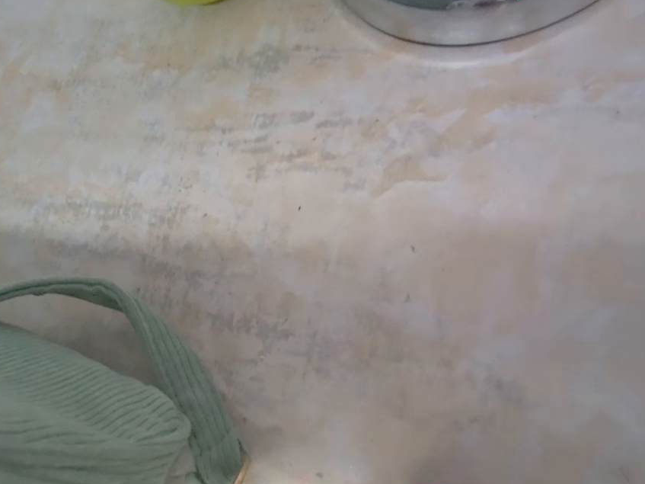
Input: What distance separates the point at (2,270) from the camera? In mm, please. Leave out the unit.
Output: 259
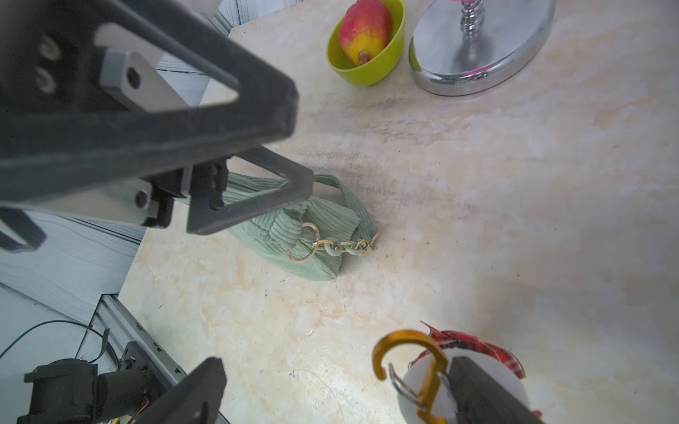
Input: What distance separates the bag at (294,228) from the camera? In mm, please. Leave out the unit.
Output: 200
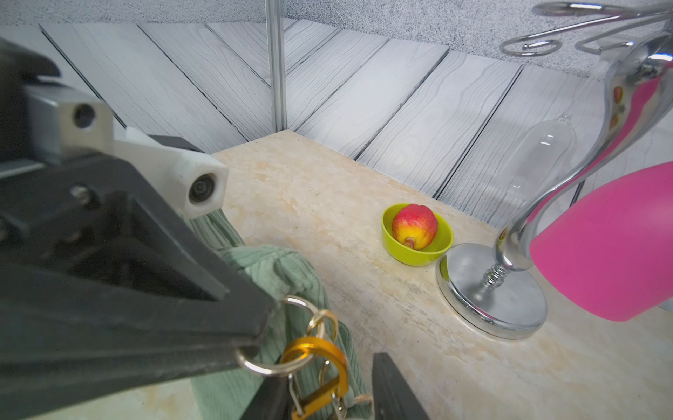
Input: What distance separates the point at (54,25) from the camera? In mm, please. Leave out the unit.
Output: 331
